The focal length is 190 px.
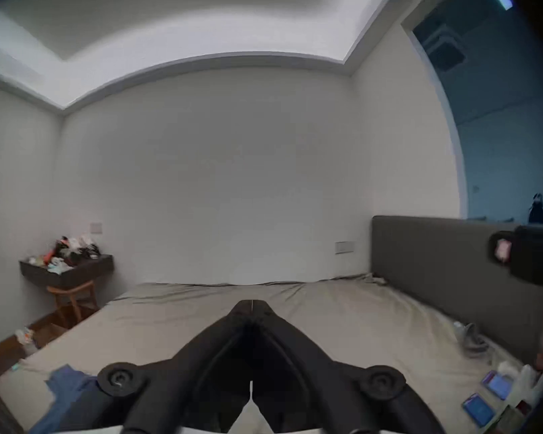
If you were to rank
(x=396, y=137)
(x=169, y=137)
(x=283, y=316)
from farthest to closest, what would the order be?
(x=169, y=137), (x=396, y=137), (x=283, y=316)

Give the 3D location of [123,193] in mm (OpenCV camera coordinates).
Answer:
(-1222, -205, 1264)

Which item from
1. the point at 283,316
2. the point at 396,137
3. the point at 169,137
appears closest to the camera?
the point at 283,316

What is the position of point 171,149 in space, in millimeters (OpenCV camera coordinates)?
(-773, -541, 1303)

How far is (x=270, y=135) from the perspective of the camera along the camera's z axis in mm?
1383

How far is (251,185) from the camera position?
1379 mm

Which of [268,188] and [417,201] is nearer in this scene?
[417,201]

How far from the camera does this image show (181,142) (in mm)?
1309

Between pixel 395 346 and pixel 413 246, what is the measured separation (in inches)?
25.11

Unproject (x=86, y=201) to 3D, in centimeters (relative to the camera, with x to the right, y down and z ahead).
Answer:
(-172.3, -15.4, 120.6)

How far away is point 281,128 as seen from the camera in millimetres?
1390

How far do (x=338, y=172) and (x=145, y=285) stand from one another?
1806 mm

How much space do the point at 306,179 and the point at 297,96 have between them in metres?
0.730

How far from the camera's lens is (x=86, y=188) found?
1203mm

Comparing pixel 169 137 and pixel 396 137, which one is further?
pixel 169 137

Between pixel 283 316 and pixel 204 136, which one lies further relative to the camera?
pixel 204 136

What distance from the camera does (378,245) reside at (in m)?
1.362

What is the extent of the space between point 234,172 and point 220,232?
457 millimetres

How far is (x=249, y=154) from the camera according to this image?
1.371 meters

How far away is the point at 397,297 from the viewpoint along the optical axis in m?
0.983

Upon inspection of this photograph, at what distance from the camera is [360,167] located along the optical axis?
4.816ft

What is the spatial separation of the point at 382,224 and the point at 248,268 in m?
1.074

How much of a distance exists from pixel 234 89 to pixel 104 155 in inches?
51.68
